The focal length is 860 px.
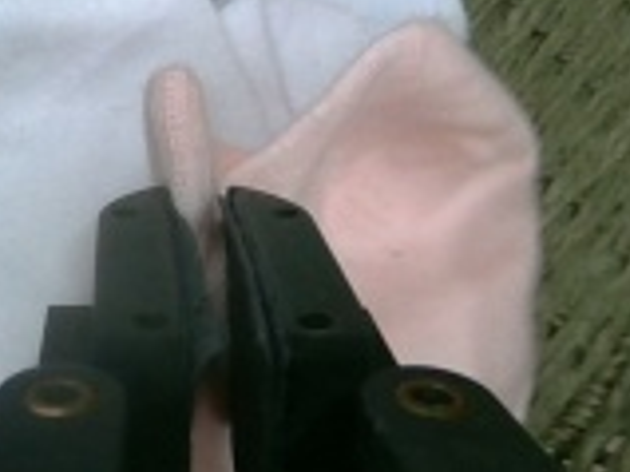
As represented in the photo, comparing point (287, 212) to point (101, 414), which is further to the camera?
point (287, 212)

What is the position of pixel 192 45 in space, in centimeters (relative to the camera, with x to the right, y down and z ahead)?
(-2.1, -3.3, 14.7)

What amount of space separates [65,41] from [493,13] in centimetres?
11.5

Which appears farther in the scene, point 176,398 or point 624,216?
point 624,216

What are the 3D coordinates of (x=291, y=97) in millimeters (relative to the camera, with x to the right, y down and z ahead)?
(-5, -25, 160)

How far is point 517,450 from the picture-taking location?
0.070m

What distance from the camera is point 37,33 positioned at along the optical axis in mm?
136

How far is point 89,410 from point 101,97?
83 mm

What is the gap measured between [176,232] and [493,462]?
48 millimetres

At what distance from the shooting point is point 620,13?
0.754 feet

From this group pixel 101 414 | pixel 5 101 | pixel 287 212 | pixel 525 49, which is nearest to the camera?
pixel 101 414

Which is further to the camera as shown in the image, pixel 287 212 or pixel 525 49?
pixel 525 49

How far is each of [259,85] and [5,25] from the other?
0.046 meters

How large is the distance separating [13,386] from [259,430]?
0.082 ft

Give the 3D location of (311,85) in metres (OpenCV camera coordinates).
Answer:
(-0.001, -0.028, 0.163)

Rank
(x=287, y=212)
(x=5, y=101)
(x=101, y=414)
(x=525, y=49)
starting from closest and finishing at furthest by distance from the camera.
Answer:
(x=101, y=414), (x=287, y=212), (x=5, y=101), (x=525, y=49)

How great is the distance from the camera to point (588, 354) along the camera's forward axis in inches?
8.33

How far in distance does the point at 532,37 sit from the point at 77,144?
4.95 inches

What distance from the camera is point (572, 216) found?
0.215 m

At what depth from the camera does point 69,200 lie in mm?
137

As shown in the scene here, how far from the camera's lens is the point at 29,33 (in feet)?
0.443

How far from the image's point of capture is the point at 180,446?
0.264ft

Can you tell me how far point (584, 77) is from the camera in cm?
22.2
